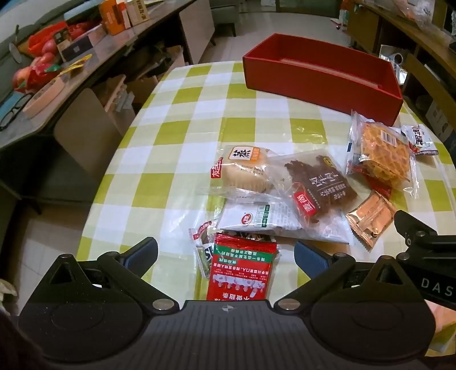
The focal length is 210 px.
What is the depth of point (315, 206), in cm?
19.0
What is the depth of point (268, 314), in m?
0.055
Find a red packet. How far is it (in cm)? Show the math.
Location: (242, 267)
Edge pixels: (210, 266), (271, 274)
Apparent span = sqrt((271 - 210)**2 + (274 - 266)**2) = 62 px
Real span ~ 6.0 cm
Depth = focal length * real span / apparent span = 210 * 6.0 / 62 = 20.3 cm
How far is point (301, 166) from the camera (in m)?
0.222
